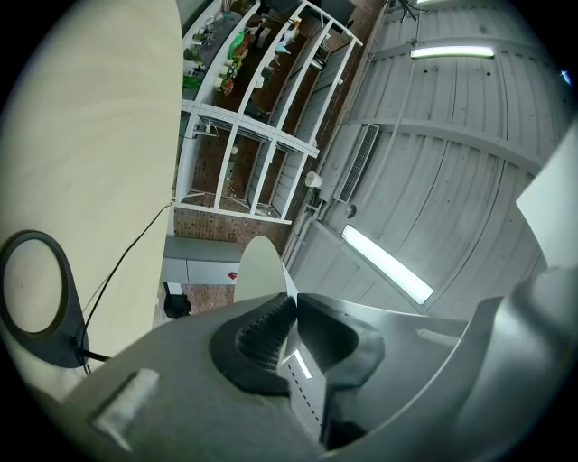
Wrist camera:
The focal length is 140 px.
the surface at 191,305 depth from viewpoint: 102.1 in
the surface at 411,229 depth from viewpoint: 48.6 in
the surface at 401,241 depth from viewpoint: 51.7 in
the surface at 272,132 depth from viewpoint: 46.4 in
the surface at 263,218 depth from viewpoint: 62.8 in
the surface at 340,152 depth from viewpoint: 74.0 in
